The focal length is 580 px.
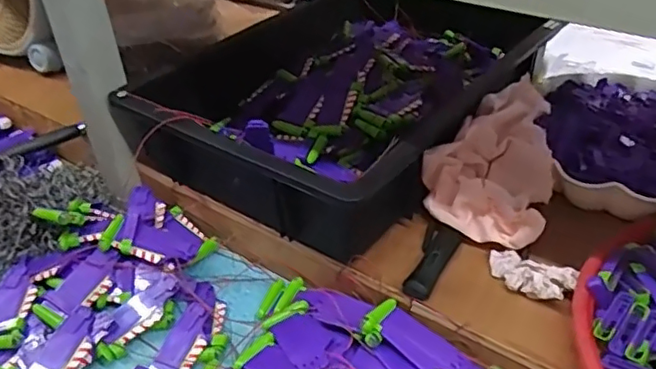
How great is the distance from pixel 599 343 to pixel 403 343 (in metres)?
0.14

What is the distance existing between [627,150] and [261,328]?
14.33 inches

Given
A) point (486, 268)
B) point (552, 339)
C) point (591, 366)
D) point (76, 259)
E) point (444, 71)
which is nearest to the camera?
point (591, 366)

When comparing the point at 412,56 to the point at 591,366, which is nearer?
the point at 591,366

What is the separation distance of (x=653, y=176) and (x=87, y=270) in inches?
20.65

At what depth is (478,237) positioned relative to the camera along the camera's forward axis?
1.675 feet

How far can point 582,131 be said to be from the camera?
0.55m

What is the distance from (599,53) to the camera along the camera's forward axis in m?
0.94

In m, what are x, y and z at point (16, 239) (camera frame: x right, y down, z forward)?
(-0.321, 0.057, 0.602)

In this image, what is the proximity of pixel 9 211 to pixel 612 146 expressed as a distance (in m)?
0.60

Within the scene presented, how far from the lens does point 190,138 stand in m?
0.53

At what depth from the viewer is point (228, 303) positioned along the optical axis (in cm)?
55.9

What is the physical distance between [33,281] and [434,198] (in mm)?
389

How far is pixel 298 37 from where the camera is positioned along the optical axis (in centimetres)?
74.9

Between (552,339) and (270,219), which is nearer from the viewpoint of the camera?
(552,339)

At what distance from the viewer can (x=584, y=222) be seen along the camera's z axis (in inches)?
21.87

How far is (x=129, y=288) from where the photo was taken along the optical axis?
553mm

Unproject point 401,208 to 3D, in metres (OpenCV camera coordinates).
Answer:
(0.066, 0.021, 0.520)

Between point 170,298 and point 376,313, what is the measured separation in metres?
0.20

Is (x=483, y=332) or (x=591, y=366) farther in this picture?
(x=483, y=332)

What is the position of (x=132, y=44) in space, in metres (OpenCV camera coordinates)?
(-0.241, -0.173, 0.717)

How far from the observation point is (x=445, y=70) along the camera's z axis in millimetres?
716

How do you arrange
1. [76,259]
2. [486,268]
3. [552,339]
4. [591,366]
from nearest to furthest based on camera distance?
[591,366]
[552,339]
[486,268]
[76,259]
